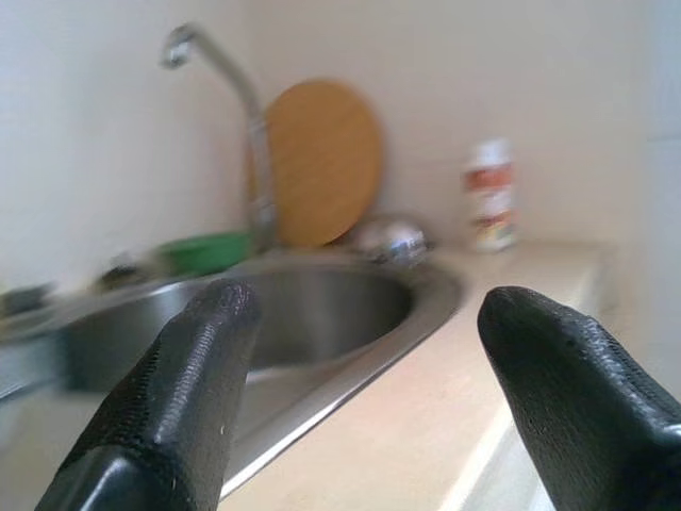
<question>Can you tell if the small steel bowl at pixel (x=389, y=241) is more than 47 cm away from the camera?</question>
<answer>yes</answer>
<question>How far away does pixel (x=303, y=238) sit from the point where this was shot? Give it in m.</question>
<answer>About 0.772 m from the camera.</answer>
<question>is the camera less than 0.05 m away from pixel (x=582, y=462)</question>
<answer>no</answer>
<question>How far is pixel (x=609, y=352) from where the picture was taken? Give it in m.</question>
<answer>I'd say 0.068 m.</answer>
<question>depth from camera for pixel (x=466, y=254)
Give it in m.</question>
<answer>It's roughly 0.547 m from the lens.</answer>
